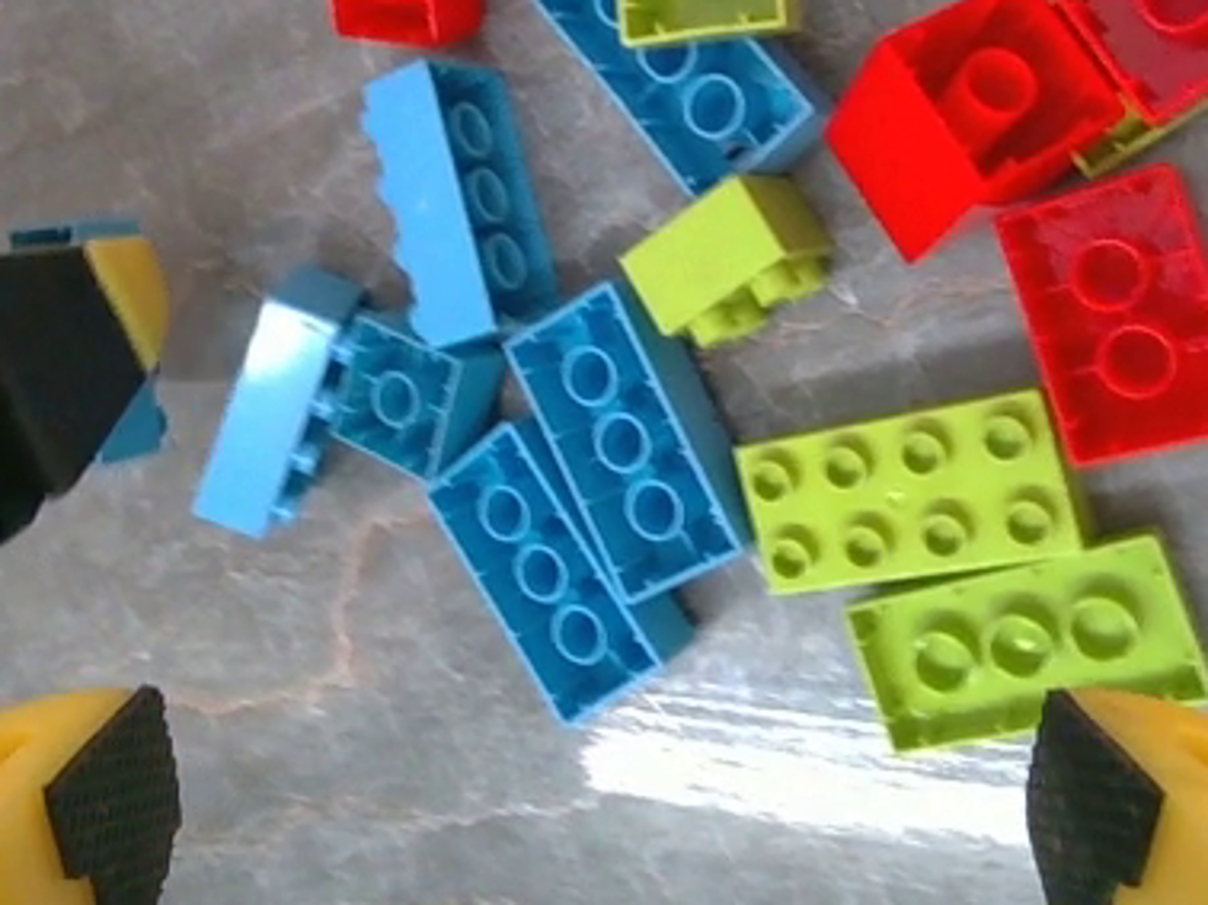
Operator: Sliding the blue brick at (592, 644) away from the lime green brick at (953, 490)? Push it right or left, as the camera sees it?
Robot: left
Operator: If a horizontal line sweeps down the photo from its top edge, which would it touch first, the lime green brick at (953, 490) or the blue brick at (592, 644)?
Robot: the lime green brick
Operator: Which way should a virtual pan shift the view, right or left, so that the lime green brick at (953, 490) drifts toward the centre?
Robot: right
